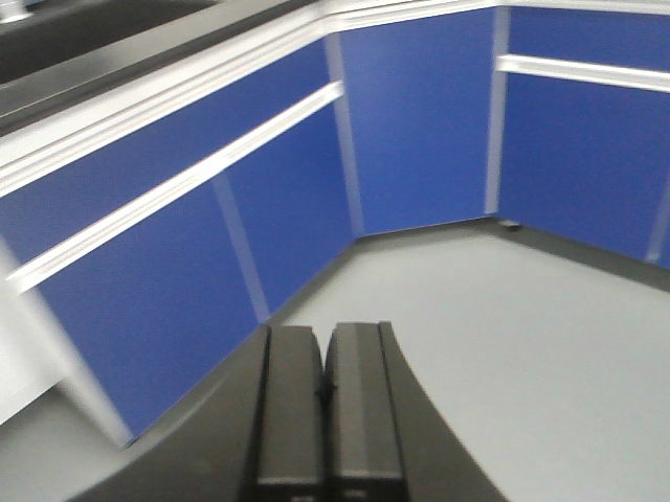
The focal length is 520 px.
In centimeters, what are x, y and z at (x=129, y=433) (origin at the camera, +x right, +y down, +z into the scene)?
(-37.7, 39.5, 100.4)

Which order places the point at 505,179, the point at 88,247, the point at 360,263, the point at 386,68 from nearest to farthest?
1. the point at 88,247
2. the point at 386,68
3. the point at 505,179
4. the point at 360,263

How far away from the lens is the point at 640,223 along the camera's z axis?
1186 mm

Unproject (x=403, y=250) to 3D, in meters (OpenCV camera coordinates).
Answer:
(0.228, 0.060, 1.478)

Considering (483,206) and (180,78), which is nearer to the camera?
(180,78)

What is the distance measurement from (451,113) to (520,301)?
0.49m

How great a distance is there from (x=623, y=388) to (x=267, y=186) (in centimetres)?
83.0

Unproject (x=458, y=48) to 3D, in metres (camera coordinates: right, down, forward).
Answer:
(0.297, -0.403, 1.152)

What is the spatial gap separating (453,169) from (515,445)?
2.179 feet

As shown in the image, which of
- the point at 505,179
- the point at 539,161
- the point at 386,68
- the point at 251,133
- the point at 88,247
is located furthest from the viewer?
the point at 505,179

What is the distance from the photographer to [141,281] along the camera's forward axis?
0.92 m

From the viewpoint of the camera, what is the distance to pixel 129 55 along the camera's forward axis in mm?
819

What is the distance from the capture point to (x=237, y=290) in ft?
3.64

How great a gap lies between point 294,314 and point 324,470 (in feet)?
4.21

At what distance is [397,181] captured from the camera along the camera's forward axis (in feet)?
4.39

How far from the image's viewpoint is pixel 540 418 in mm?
1018

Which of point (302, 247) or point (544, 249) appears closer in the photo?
point (302, 247)

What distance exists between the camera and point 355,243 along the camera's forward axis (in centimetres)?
153.4

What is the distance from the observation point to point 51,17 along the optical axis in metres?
1.14

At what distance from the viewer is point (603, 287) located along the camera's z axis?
126.1 centimetres

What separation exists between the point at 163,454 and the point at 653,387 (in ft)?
3.96

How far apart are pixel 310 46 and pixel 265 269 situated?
1.610 feet

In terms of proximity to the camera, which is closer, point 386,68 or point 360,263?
point 386,68
